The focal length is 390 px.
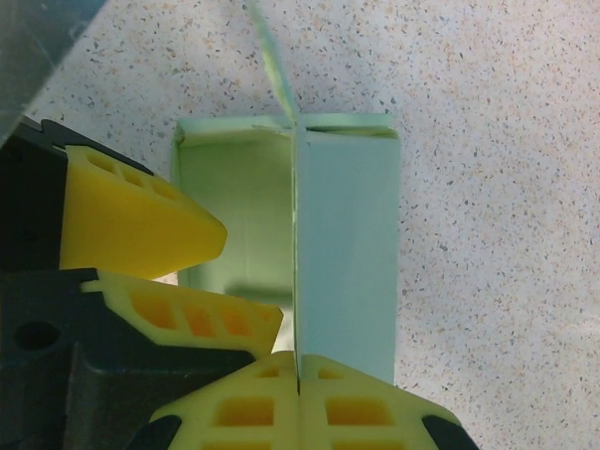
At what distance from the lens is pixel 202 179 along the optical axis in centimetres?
20.9

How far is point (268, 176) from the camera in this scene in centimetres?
21.5

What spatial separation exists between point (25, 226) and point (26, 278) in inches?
2.03

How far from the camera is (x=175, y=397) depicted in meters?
0.072

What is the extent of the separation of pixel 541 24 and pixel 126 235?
0.348m

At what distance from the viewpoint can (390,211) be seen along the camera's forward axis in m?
0.192

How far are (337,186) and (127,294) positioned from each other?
0.119 meters

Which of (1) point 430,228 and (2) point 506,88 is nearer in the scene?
(1) point 430,228

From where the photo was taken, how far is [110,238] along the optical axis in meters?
0.129

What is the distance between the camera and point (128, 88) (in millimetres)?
204

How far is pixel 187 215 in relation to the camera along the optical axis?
14.0 centimetres

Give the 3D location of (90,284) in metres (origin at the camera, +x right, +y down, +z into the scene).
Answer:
(-0.041, 0.012, 0.075)

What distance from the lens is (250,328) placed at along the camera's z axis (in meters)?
0.100

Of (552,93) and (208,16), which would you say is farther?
(552,93)

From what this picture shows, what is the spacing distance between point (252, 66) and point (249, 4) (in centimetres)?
3.6

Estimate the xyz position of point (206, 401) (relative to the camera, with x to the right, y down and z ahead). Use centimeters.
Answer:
(-1.7, 3.1, 6.8)

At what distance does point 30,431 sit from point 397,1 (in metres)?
0.293

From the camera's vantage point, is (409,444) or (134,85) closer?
(409,444)

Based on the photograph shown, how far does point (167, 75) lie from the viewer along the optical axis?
21.1cm

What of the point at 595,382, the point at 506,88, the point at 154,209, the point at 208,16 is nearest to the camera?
the point at 154,209

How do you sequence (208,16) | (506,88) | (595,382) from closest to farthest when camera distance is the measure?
(208,16) → (506,88) → (595,382)

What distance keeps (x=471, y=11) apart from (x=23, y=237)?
1.026ft

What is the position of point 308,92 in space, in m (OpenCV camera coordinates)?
(0.005, -0.081, 0.241)
